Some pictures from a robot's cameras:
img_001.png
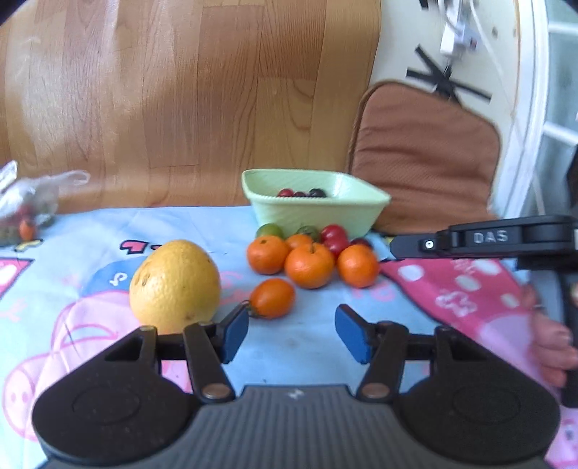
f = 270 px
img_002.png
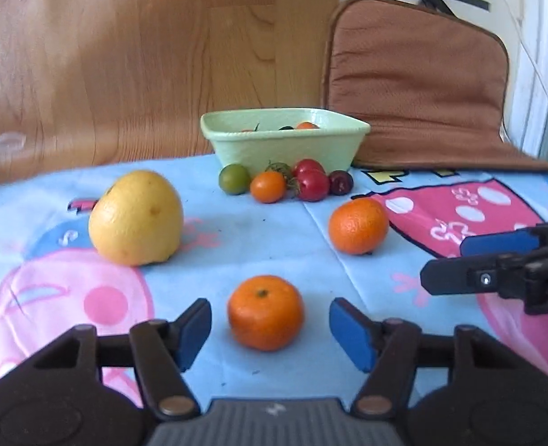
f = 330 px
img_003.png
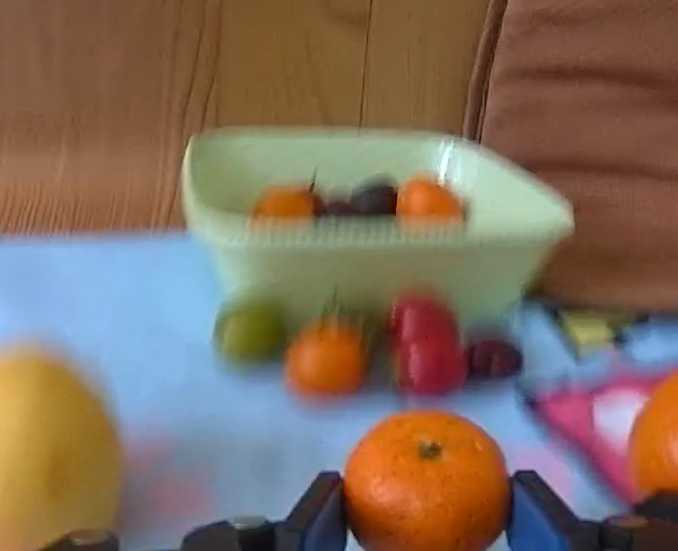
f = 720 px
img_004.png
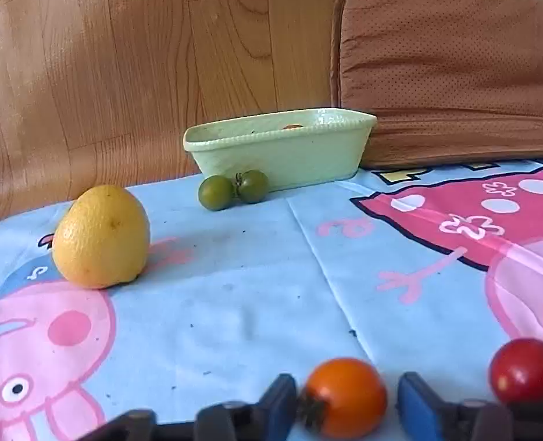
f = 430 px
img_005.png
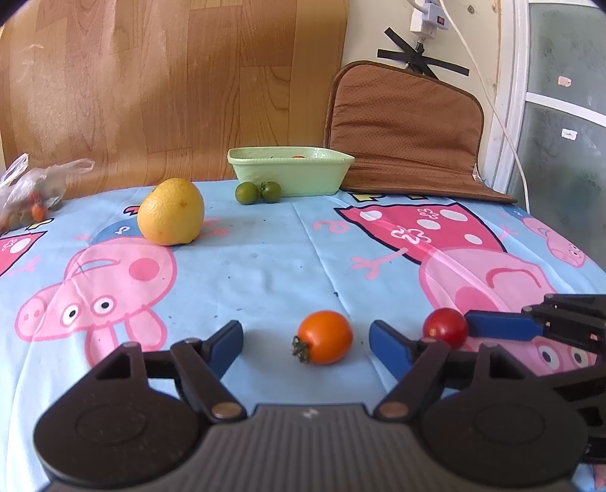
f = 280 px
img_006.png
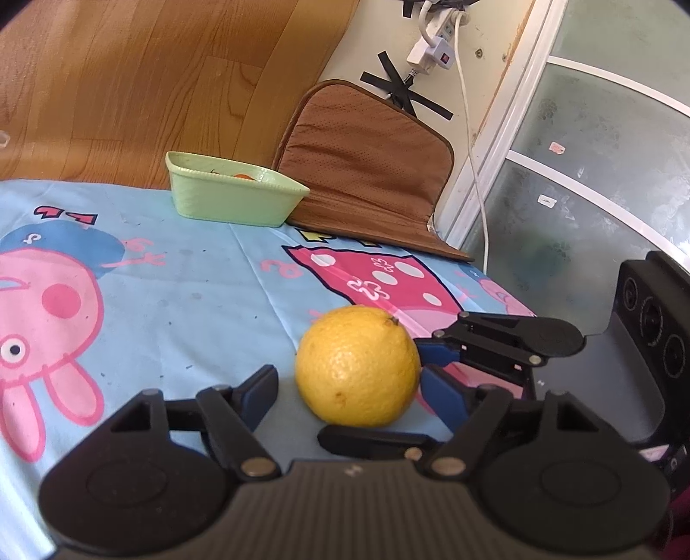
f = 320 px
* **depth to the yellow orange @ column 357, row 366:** 0.134 meters
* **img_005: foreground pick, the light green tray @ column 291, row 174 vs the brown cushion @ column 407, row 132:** The light green tray
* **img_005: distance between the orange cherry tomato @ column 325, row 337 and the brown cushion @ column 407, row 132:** 0.495 meters
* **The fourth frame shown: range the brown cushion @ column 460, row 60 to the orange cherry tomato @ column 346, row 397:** 0.489 meters
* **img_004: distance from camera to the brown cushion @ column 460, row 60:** 0.486 meters
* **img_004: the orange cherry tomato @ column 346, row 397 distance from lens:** 0.130 meters
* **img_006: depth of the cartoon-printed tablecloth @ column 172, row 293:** 0.188 meters
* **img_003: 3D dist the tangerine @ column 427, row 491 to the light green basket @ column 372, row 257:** 0.156 meters
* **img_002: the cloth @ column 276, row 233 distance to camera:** 0.245 meters
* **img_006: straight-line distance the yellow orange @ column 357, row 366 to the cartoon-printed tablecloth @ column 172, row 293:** 0.137 meters
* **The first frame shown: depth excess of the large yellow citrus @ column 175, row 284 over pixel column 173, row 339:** 0.056 meters
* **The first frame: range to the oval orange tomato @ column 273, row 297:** 0.185 meters
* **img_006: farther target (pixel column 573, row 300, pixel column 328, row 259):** Pixel column 573, row 300
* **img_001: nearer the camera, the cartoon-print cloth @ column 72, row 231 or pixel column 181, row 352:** Pixel column 181, row 352
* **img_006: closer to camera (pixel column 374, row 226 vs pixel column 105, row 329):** Pixel column 105, row 329
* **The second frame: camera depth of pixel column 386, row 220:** 0.211 meters
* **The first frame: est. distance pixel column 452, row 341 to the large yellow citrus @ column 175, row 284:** 0.144 meters
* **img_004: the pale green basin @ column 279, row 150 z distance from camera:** 0.356 meters
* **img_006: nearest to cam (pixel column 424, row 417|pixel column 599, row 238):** Pixel column 424, row 417
